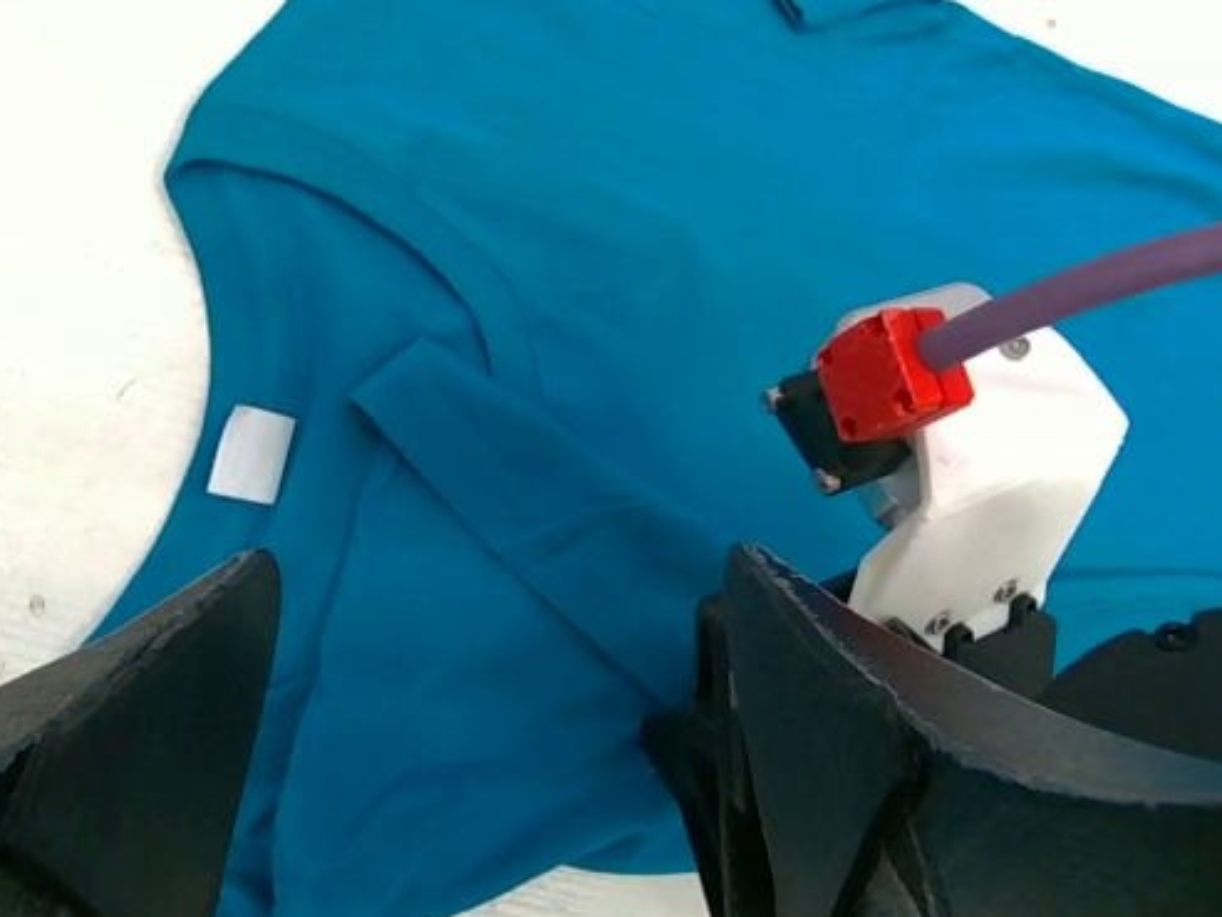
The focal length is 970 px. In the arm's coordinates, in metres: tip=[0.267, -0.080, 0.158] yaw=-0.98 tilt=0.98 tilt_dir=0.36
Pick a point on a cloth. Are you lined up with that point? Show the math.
Cloth: at (603, 112)
Where the gripper would land, going straight down: (359, 535)
Offset right in the picture ≈ 0.077 m
Offset up in the picture ≈ 0.141 m
Picture right, in the arm's axes = (cos(yaw), sin(yaw)) = (cos(-0.98), sin(-0.98)) = (0.557, -0.830)
Picture up, in the arm's axes = (-sin(yaw), cos(yaw)) = (0.830, 0.557)
Move = offset right × picture right + offset up × picture up = 0.077 × (0.557, -0.830) + 0.141 × (0.830, 0.557) = (0.160, 0.015) m
Goal = tip + move = (0.267, -0.080) + (0.160, 0.015) = (0.427, -0.065) m
Length of the move = √(0.160² + 0.015²) = 0.161 m
Lined up (within 0.02 m)? 0.161 ≥ 0.02, so no
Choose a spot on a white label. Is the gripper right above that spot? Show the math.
White label: at (256, 439)
Where the gripper would land, going straight down: (359, 535)
Offset right in the picture ≈ -0.030 m
Offset up in the picture ≈ 0.026 m
Picture right, in the arm's axes = (cos(yaw), sin(yaw)) = (cos(-0.98), sin(-0.98)) = (0.557, -0.830)
Picture up, in the arm's axes = (-sin(yaw), cos(yaw)) = (0.830, 0.557)
Move = offset right × picture right + offset up × picture up = -0.030 × (0.557, -0.830) + 0.026 × (0.830, 0.557) = (0.005, 0.039) m
Goal = tip + move = (0.267, -0.080) + (0.005, 0.039) = (0.272, -0.041) m
Length of the move = √(0.005² + 0.039²) = 0.039 m
Lined up (within 0.02 m)? 0.039 ≥ 0.02, so no
